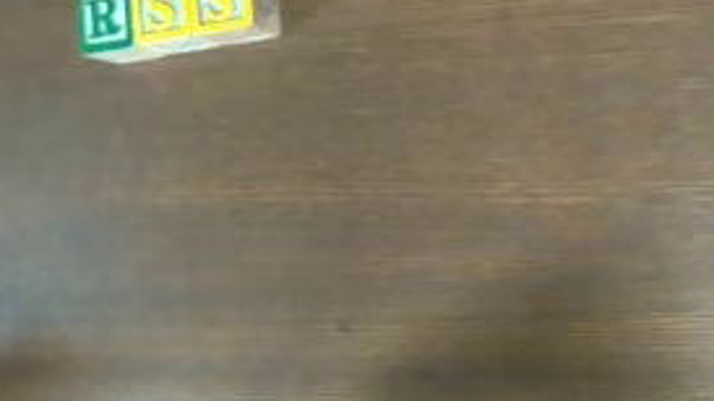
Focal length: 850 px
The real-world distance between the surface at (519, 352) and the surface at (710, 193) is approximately 10.6 cm.
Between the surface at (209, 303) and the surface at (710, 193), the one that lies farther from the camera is the surface at (209, 303).
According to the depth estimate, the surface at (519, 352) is 37.1 cm from the camera.
